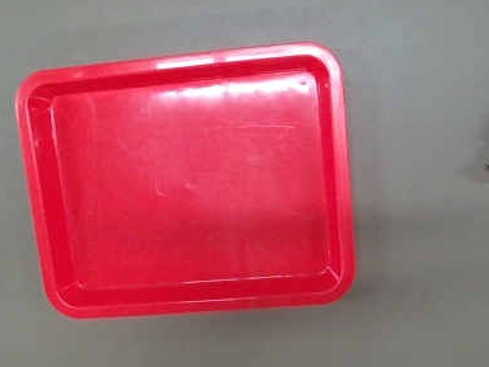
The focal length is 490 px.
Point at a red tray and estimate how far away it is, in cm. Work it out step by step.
Pixel: (189, 174)
Edge pixels: (30, 200), (349, 169)
Span in the image = √((349 - 30)² + (200 - 169)²) = 321 px
Physical span ≈ 33.0 cm
Depth = focal length · physical span / span in the image = 490 · 33.0 / 321 = 50.4 cm
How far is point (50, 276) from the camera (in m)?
0.525
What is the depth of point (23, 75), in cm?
52.2
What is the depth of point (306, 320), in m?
0.543
